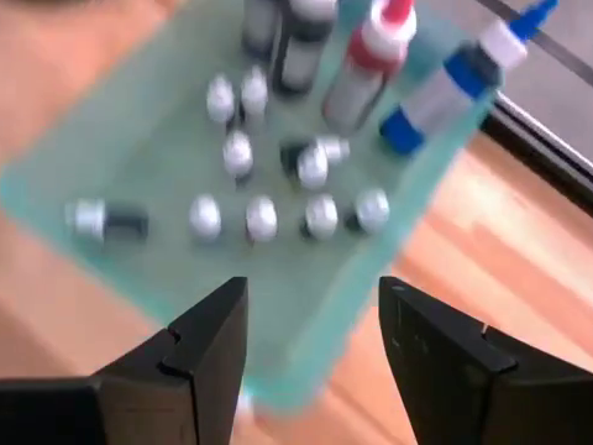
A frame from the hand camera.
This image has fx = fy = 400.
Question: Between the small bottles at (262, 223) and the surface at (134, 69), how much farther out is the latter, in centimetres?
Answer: 4.3

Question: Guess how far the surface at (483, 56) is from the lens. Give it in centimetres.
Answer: 23.9

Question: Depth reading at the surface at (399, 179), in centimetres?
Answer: 30.0

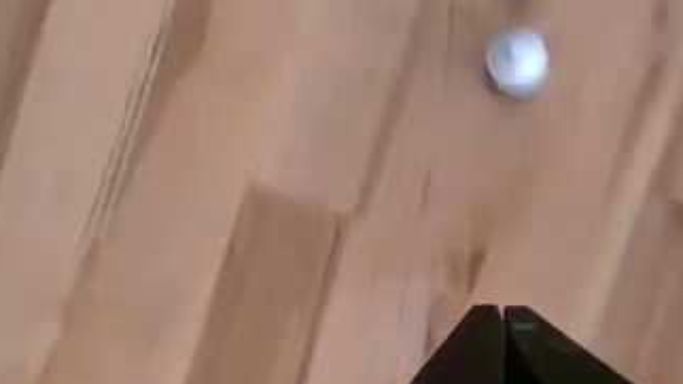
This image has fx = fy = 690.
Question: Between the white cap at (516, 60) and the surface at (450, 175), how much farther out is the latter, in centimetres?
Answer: 4.0

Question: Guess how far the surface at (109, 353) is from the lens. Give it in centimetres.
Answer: 26.3

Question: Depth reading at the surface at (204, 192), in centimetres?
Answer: 25.5

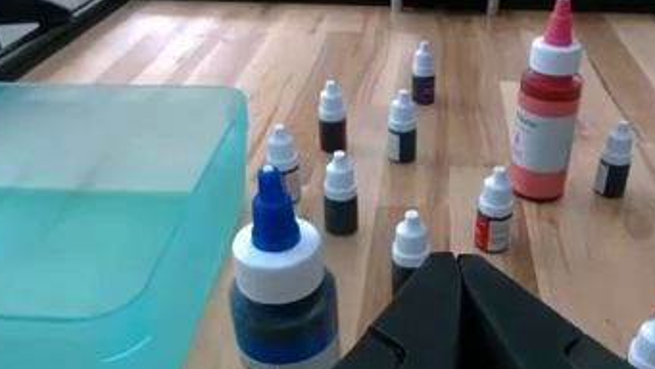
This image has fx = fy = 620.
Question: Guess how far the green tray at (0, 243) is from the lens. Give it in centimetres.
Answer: 36.7

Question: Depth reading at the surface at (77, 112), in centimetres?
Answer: 38.5

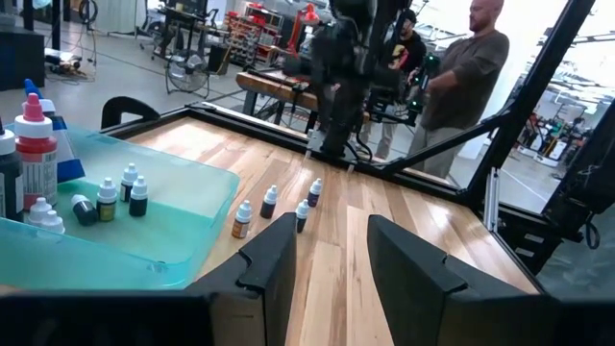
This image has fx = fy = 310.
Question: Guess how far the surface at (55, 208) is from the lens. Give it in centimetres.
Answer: 33.4

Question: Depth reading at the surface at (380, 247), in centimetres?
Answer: 9.2

